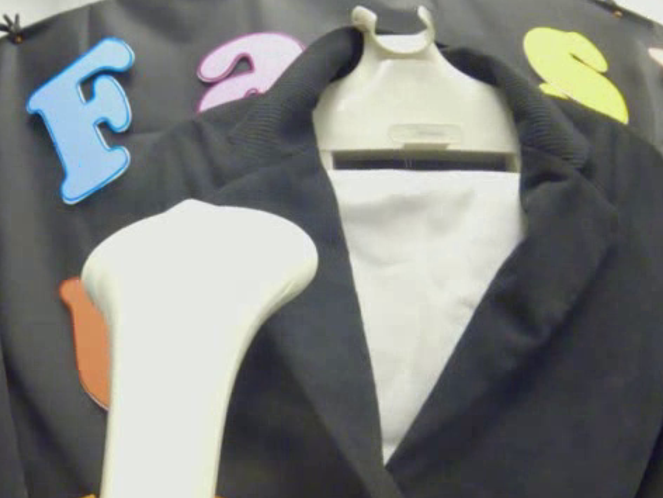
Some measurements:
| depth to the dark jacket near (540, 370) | 22.8 centimeters |
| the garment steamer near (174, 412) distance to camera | 10.7 centimeters |
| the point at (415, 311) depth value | 26.5 centimeters |
